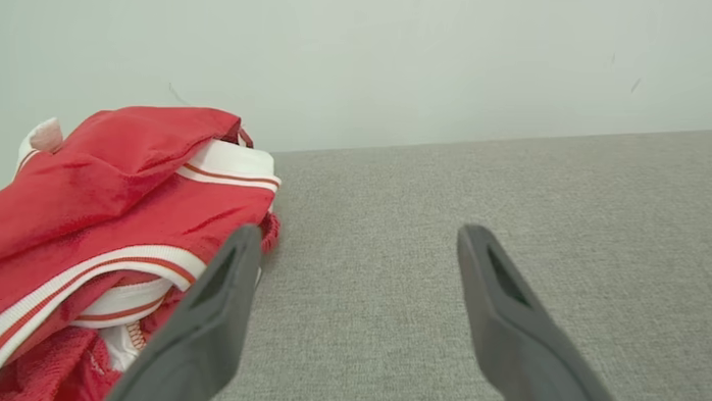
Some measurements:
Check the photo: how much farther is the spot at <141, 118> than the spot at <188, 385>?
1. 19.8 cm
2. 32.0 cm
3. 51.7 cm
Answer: 1
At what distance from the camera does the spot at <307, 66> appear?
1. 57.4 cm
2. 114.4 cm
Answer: 1
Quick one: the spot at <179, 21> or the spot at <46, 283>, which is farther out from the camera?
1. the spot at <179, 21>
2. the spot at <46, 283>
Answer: 1
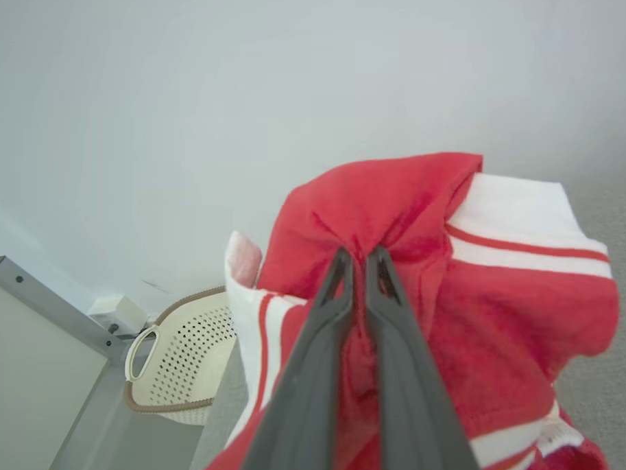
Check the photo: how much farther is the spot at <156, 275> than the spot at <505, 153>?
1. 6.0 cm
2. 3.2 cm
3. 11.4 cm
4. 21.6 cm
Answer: 4
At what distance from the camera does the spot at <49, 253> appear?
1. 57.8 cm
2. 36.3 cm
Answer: 1
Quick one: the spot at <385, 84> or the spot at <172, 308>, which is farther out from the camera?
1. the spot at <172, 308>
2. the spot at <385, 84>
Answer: 1
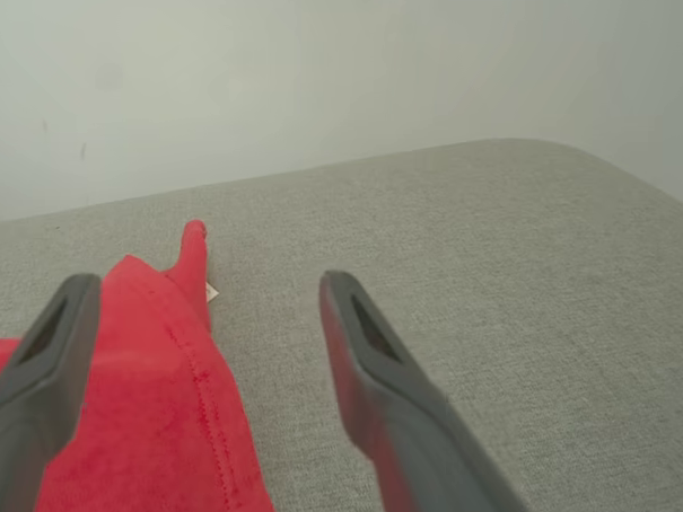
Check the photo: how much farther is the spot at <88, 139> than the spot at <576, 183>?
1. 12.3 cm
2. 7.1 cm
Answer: 1
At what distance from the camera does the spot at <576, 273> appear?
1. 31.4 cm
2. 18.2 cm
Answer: 1
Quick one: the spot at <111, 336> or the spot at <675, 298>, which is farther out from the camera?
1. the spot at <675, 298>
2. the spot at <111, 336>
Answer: 1
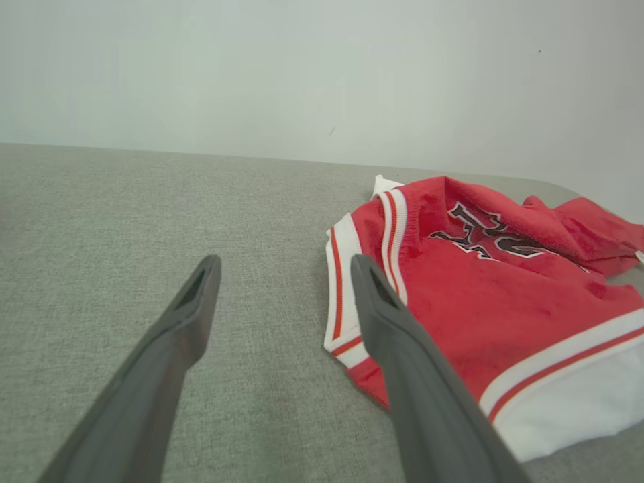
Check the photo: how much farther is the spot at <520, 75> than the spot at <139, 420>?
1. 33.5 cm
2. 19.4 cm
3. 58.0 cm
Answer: 3
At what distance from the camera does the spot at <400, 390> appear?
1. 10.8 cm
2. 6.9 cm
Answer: 2
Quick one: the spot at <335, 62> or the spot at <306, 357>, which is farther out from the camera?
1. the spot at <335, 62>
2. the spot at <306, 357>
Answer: 1
